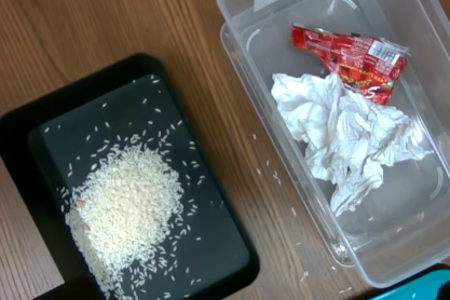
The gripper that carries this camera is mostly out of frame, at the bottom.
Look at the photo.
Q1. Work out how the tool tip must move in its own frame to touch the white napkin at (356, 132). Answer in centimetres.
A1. 9.3 to the right, 5.6 down, 28.8 forward

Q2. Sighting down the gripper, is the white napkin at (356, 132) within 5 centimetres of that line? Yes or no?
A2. No.

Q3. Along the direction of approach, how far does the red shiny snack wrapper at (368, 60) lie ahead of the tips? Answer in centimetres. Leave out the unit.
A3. 33.5

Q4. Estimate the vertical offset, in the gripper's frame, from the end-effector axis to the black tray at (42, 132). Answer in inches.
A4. 2.3 down

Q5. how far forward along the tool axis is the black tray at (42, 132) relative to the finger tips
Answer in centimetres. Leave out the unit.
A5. 29.8

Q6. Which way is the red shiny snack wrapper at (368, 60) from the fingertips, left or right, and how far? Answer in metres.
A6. 0.110 to the right

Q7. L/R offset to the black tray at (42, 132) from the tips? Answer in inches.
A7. 10.0 to the left

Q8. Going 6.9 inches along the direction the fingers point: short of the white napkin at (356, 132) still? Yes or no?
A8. Yes.

